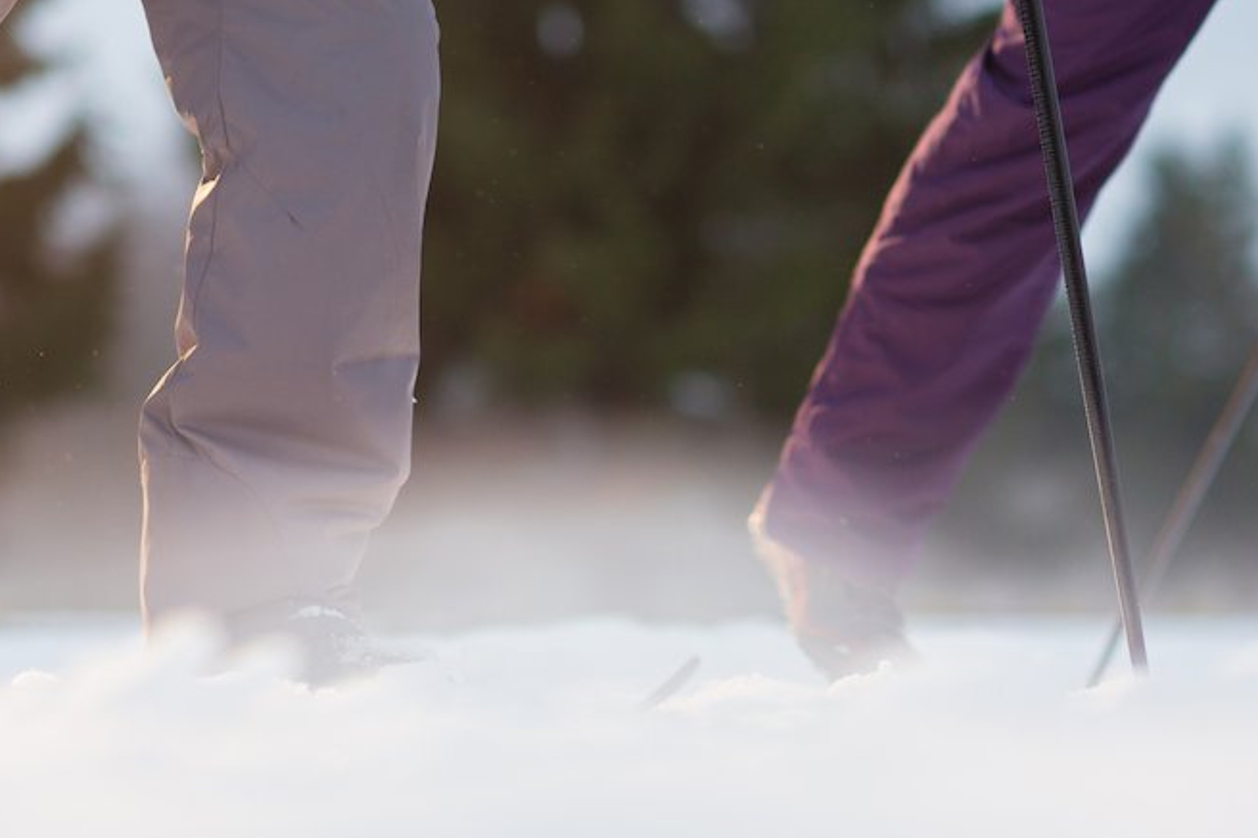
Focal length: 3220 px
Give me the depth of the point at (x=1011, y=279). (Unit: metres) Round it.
3.02 m.
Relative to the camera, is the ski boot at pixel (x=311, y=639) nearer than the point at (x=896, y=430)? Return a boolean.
True
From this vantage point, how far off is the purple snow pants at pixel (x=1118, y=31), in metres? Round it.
2.94 m.
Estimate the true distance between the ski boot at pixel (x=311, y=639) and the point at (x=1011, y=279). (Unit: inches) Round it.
31 in.
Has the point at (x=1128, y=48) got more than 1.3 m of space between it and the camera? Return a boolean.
True
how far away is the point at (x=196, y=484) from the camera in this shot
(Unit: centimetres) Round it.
263 cm.
